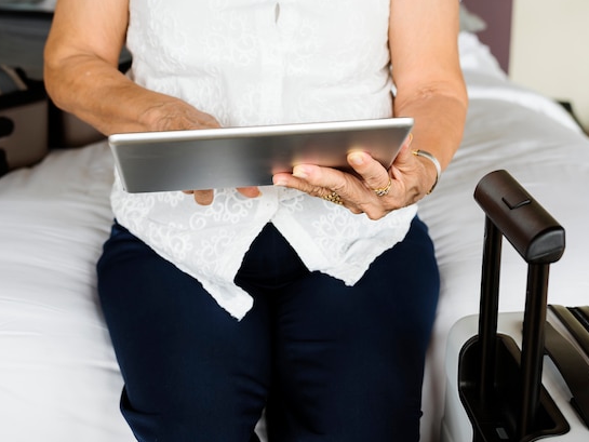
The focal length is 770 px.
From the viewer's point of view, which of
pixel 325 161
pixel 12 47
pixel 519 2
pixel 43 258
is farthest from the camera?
pixel 519 2

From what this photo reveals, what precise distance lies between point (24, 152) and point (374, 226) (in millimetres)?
848

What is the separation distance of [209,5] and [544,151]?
2.57 feet

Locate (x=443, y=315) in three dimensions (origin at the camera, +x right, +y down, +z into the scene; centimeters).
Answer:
(20, 12, 102)

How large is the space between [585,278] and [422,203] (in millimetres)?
350

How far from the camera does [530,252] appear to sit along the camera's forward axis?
58cm

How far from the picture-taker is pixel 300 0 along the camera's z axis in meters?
0.94

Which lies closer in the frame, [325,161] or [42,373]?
[325,161]

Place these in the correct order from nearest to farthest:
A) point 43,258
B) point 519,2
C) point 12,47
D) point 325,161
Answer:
point 325,161
point 43,258
point 12,47
point 519,2

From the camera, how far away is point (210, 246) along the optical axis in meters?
0.92

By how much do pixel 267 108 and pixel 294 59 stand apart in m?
0.07

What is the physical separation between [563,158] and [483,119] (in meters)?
0.30

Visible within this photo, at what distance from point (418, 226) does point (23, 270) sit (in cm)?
54

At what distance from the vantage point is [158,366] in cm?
85

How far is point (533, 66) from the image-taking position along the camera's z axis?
2.82m

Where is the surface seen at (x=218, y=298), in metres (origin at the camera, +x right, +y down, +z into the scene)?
(-0.09, 0.09, 0.90)

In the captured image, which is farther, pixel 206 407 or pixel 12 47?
pixel 12 47

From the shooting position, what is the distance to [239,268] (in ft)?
3.05

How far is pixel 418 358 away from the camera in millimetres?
901

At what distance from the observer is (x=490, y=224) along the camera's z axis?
682 millimetres

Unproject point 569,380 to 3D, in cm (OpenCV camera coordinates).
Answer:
(24, 14, 69)

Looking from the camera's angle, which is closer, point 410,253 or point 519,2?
point 410,253

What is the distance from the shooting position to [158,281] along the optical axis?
92cm
